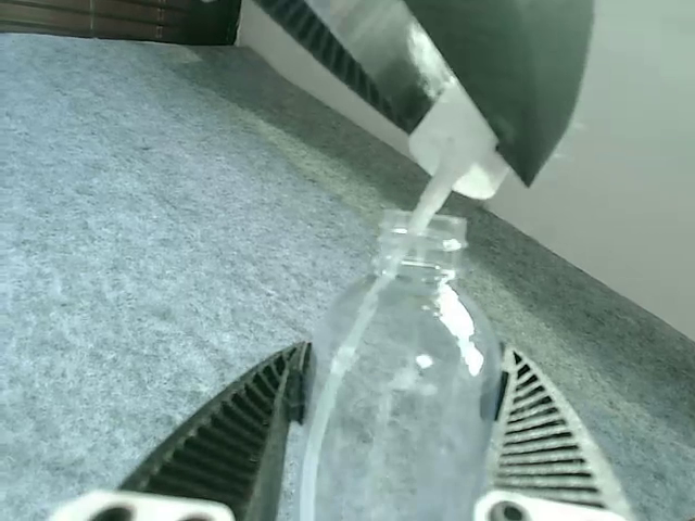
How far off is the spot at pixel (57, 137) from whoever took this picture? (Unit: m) Depth: 0.390 m.
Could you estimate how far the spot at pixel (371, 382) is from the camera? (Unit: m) It's about 0.115 m away.
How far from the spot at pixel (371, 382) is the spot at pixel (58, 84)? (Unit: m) About 0.494 m.
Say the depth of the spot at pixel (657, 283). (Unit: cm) Maybe 42.7 cm.
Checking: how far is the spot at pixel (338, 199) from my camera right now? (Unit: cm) Approximately 44.1 cm.
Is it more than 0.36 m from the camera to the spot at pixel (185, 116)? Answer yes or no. yes
